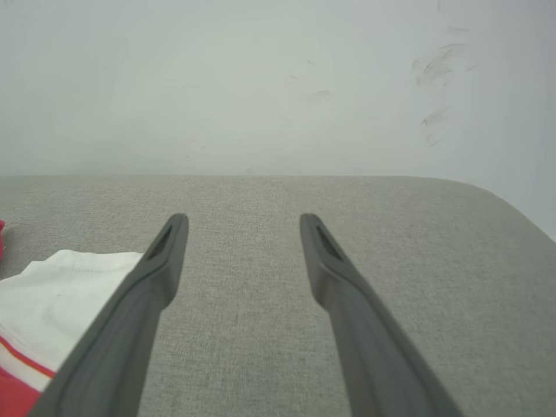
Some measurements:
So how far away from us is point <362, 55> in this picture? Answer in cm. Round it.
50 cm
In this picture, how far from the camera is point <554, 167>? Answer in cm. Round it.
63 cm
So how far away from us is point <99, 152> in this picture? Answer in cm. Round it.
57 cm
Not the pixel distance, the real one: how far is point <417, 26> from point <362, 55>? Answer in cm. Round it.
9 cm
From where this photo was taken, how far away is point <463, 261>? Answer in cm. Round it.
28 cm
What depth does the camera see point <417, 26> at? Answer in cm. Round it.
48 cm
